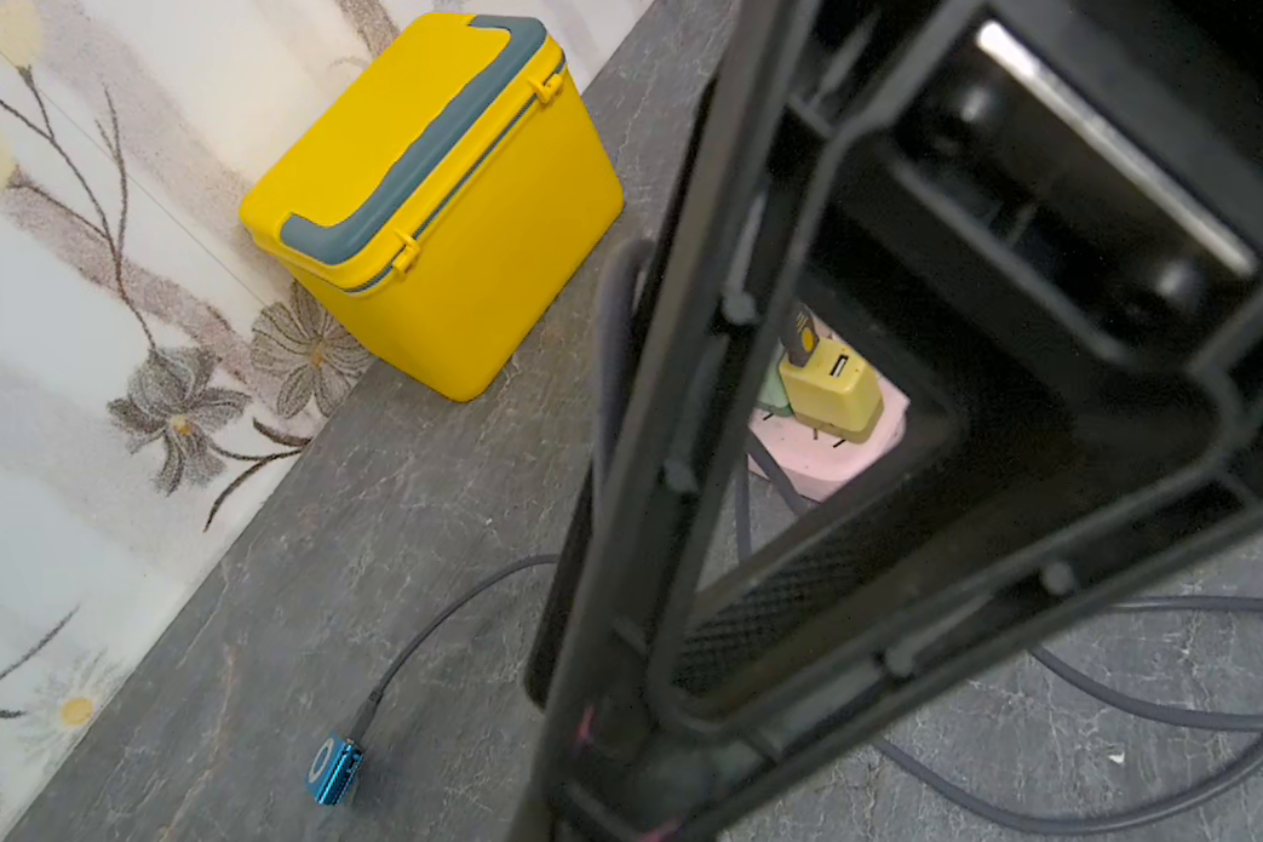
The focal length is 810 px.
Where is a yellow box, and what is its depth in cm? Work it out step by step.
Pixel: (443, 195)
Edges: (350, 86), (560, 287)
Apparent span = sqrt((560 - 350)^2 + (287 - 86)^2) = 291 px
Actual span ≈ 20.0 cm
Depth = focal length * actual span / apparent span = 810 * 20.0 / 291 = 55.7 cm
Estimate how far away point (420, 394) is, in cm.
60.7
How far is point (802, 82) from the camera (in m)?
0.063
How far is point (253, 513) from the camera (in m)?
0.607
